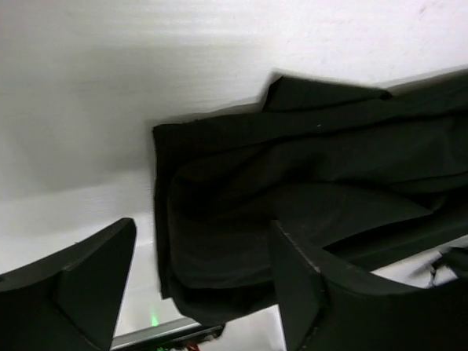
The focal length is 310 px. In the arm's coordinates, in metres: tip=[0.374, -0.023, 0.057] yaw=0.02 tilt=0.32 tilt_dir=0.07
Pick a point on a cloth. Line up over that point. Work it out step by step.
Cloth: at (366, 164)
Spot straight below the gripper: (185, 186)
Gap right in the image: about 0.112 m
Gap up in the image: about -0.008 m (measured in the arm's xy plane; from this camera angle, the point appears above the landing spot)
Image right, in the arm's axes = (cos(yaw), sin(yaw)) = (cos(0.02), sin(0.02)) = (1.000, 0.020)
Image up, in the arm's axes = (-sin(yaw), cos(yaw)) = (-0.020, 1.000)
Move = gap right * image right + gap up * image up = 0.112 * (1.000, 0.020) + (-0.008) * (-0.020, 1.000) = (0.112, -0.006) m
New position = tip + move = (0.374, -0.023) + (0.112, -0.006) = (0.486, -0.029) m
Length of the move = sqrt(0.112^2 + (-0.006)^2) = 0.112 m
Lined up before the move (within 0.02 m)? 0.112 >= 0.02, so no
